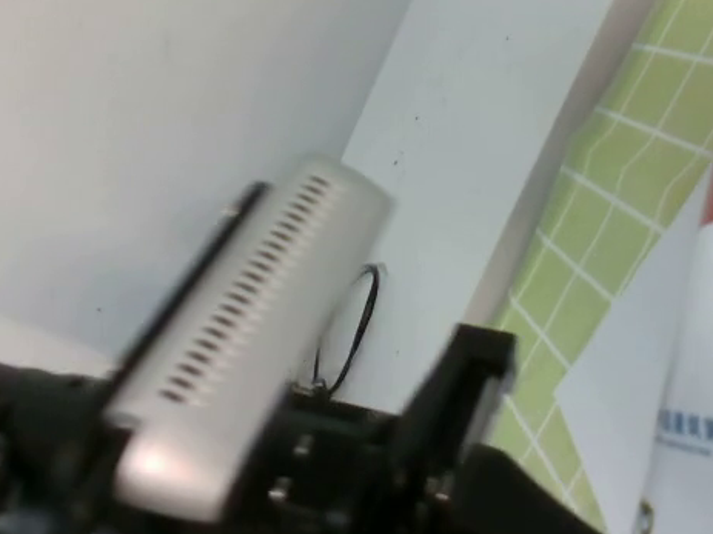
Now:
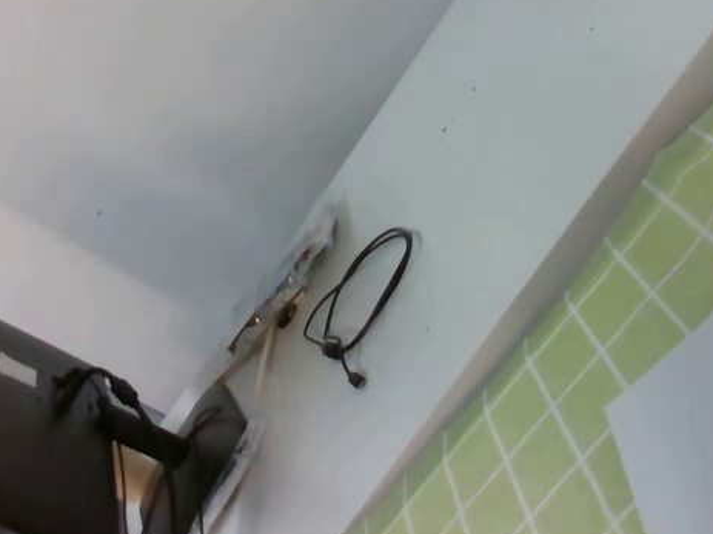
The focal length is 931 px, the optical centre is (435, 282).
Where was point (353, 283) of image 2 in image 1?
[333, 327]
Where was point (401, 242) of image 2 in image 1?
[369, 277]
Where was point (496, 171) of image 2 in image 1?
[442, 190]
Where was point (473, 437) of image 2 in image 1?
hidden
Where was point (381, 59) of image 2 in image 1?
[342, 111]
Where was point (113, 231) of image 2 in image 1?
[115, 325]
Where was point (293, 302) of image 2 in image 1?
hidden
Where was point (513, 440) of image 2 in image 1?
hidden
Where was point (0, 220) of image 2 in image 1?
[5, 334]
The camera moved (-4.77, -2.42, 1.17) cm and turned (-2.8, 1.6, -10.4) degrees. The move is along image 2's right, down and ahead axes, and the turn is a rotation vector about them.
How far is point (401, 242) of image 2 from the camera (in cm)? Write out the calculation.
Same point in image 1: (369, 277)
Lens distortion: small
With the camera's turn undone = (369, 277) rotated by (2.8, -1.6, 10.4) degrees = (349, 217)
Shift in x = 349 - 401 = -52 px
Pixels from centre = 349 - 435 = -86 px
Depth = (focal length * move right - pixels from centre * move ahead) / shift = (931 * (-4.77) - (-86) * 1.17) / (-52) = (-4440.87 - (-100.62)) / (-52) = -4340.25 / (-52) = 83.5 cm
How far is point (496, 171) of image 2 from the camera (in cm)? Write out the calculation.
Same point in image 1: (442, 190)
Lens distortion: small
With the camera's turn undone = (442, 190) rotated by (2.8, -1.6, 10.4) degrees = (437, 144)
Shift in x = 437 - 496 = -59 px
Pixels from centre = 437 - 435 = 2 px
Depth = (focal length * move right - pixels from centre * move ahead) / shift = (931 * (-4.77) - 2 * 1.17) / (-59) = (-4440.87 - 2.34) / (-59) = -4443.21 / (-59) = 75.3 cm
